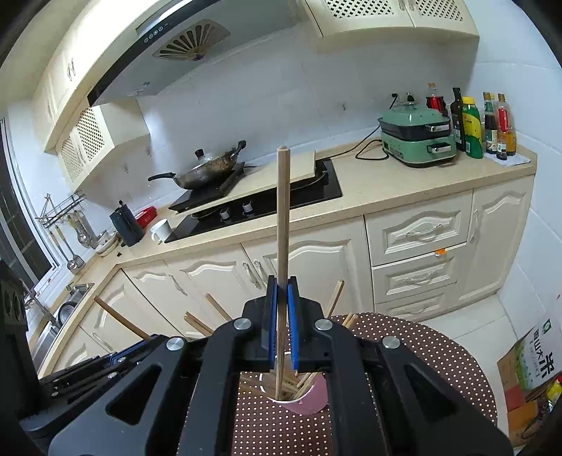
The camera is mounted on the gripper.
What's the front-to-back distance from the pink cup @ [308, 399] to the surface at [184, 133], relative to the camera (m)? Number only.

0.852

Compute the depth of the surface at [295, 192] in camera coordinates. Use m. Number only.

0.761

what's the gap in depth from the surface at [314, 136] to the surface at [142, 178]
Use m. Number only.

0.254

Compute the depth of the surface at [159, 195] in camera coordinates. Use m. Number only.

1.321

